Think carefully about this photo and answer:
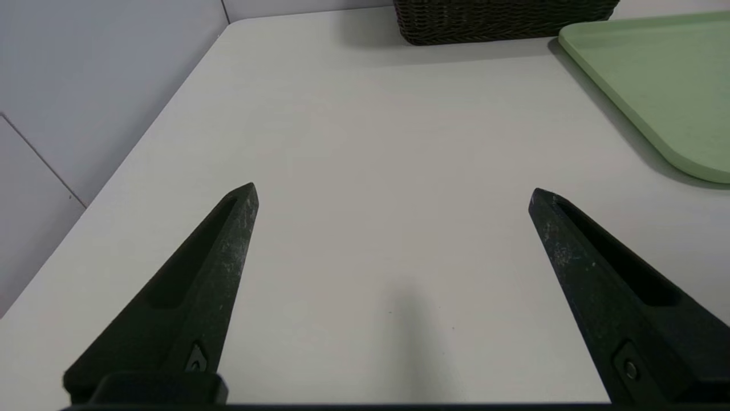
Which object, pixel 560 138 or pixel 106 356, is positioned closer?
pixel 106 356

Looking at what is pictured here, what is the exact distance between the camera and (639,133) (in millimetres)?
286

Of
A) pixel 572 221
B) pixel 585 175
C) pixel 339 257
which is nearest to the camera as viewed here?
pixel 572 221

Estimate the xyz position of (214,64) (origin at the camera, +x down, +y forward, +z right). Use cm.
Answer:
(-17.8, 45.3, -18.6)

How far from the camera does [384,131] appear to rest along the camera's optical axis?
12.50 inches

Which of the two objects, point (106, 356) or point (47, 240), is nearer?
point (106, 356)

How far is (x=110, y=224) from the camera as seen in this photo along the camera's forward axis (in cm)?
26.4

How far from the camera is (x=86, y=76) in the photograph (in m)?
0.30

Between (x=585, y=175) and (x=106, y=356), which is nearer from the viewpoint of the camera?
(x=106, y=356)

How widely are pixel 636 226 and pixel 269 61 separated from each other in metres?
0.41

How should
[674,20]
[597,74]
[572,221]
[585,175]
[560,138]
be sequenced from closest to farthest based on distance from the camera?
[572,221] < [585,175] < [560,138] < [597,74] < [674,20]

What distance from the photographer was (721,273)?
195 mm

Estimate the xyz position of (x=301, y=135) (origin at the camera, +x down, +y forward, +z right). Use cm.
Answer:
(-6.4, 32.3, -5.5)

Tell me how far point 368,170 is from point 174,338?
22.5cm

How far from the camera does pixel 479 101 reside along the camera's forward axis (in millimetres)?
339

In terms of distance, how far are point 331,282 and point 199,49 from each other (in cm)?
42.3

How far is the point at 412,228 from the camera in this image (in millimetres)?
236

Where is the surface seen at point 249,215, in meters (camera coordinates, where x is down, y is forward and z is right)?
(0.002, 0.115, -0.036)

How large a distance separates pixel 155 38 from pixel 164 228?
259 mm

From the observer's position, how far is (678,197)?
0.770 ft

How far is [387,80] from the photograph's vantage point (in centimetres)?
38.2

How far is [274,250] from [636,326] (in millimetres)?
195

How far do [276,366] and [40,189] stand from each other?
0.22 meters
